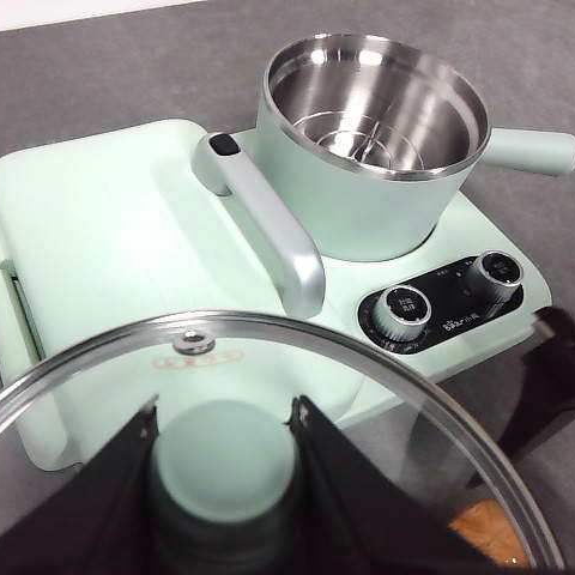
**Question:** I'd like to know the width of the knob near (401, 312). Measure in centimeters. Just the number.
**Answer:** 3.3

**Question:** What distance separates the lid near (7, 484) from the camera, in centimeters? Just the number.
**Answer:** 15.8

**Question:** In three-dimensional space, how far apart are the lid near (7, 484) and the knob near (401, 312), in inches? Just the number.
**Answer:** 10.4

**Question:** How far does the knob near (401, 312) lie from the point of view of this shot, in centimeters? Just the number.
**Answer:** 35.1

